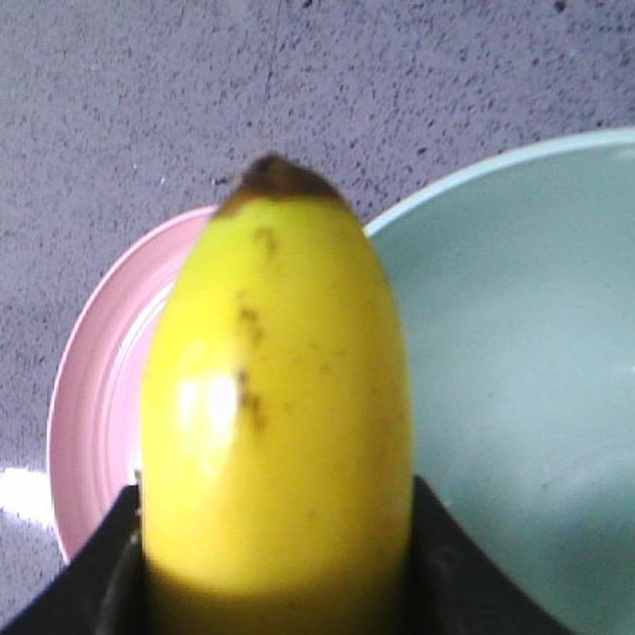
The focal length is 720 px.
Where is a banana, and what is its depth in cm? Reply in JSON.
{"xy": [276, 409], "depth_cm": 7.8}
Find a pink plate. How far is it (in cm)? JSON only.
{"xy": [93, 440], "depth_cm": 38.3}
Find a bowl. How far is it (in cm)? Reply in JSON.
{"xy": [550, 267], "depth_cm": 19.6}
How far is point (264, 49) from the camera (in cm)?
38.2
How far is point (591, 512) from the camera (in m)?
0.217
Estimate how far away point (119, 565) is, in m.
0.085
